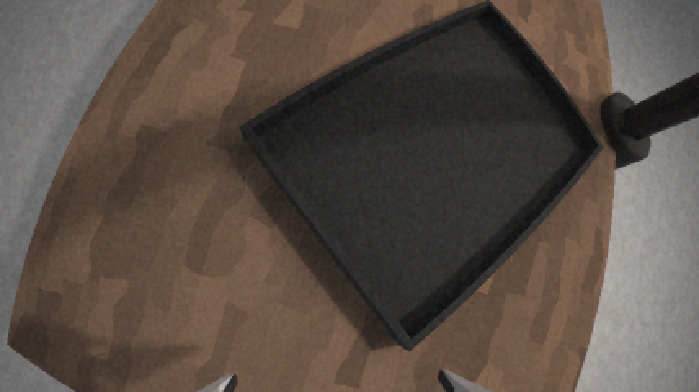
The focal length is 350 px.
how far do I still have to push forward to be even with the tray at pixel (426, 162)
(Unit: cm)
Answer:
15.2 centimeters
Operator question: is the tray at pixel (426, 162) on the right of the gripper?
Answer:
yep
